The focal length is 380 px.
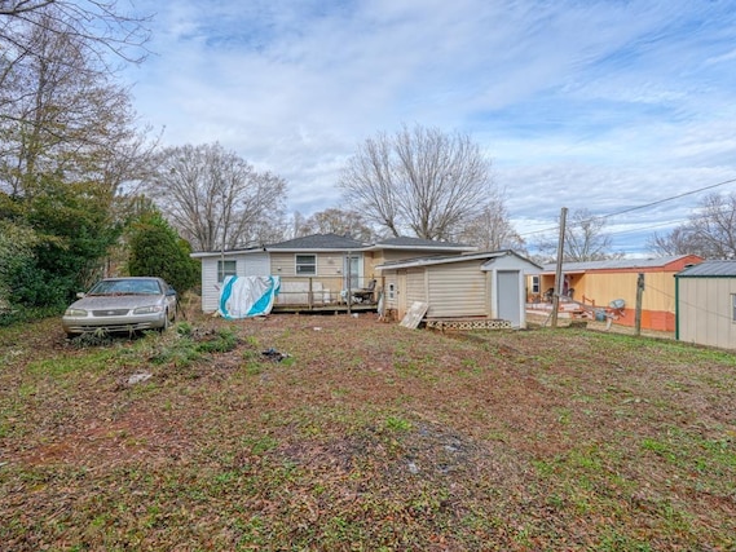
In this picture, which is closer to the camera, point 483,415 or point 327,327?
point 483,415

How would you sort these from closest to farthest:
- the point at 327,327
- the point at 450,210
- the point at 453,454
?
the point at 453,454 → the point at 327,327 → the point at 450,210

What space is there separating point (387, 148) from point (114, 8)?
1990 cm

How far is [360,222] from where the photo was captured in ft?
94.3

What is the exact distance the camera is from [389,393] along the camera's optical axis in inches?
183

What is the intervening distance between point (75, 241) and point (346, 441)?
39.3ft

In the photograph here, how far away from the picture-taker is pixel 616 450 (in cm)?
351

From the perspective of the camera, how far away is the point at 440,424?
3.72 m

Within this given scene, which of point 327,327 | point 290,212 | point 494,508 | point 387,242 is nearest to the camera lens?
point 494,508

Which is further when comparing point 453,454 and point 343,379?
point 343,379

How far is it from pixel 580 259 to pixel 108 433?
3998 cm

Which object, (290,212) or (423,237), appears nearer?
(423,237)

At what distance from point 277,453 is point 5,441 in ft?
8.26

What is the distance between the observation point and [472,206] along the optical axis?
946 inches

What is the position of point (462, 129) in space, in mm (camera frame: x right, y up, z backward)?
(5490, 8490, -21902)

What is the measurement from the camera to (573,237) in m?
36.9

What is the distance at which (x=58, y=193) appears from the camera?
10.4 metres

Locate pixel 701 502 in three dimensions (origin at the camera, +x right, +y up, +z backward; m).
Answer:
(2.45, -1.66, -2.79)

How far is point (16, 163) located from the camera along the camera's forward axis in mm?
9815

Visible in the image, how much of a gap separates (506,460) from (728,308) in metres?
11.1

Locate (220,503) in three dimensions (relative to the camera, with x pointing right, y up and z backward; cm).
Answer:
(-94, -146, -241)

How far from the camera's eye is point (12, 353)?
6.30m

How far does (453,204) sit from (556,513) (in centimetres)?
2271
